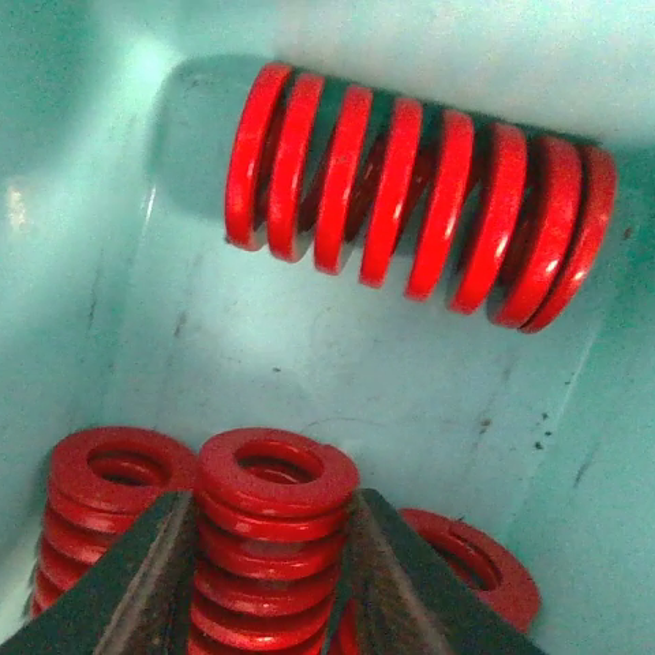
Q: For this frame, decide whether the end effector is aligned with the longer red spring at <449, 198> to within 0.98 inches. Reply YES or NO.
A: NO
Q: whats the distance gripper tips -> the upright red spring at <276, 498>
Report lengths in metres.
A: 0.016 metres
